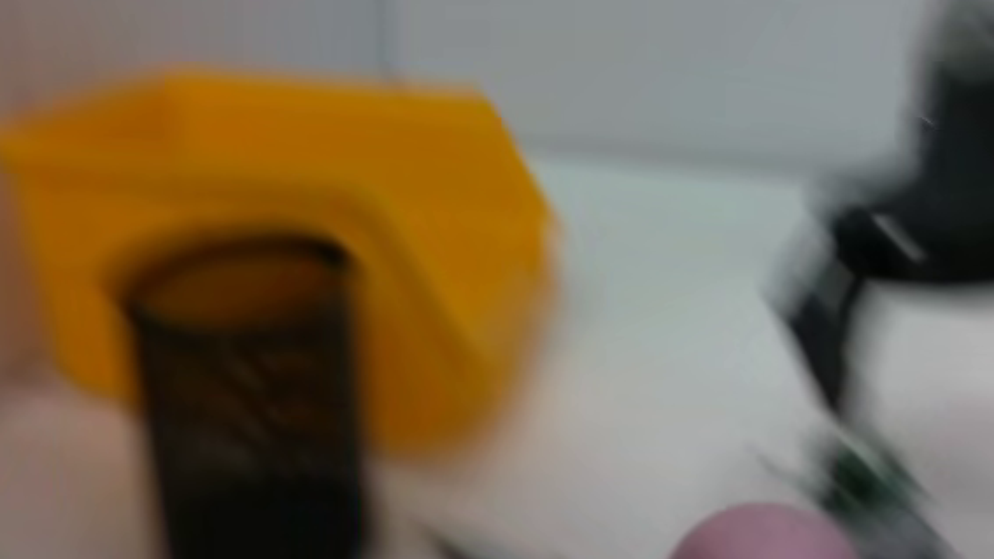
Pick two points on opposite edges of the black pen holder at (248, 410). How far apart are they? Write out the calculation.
Physical size ≈ 6.9 cm
Edges: (142, 414), (357, 397)
Size in pixels = √((357 - 142)² + (414 - 397)²) = 216 px
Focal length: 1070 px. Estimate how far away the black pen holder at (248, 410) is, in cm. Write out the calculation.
Depth = focal length × physical size / size in pixels = 1070 × 6.9 / 216 = 34.2 cm
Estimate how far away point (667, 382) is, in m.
0.49
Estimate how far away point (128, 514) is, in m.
0.41
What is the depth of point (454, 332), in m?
0.42
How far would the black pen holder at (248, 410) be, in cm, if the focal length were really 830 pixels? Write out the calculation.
Depth = focal length × physical size / size in pixels = 830 × 6.9 / 216 = 26.5 cm
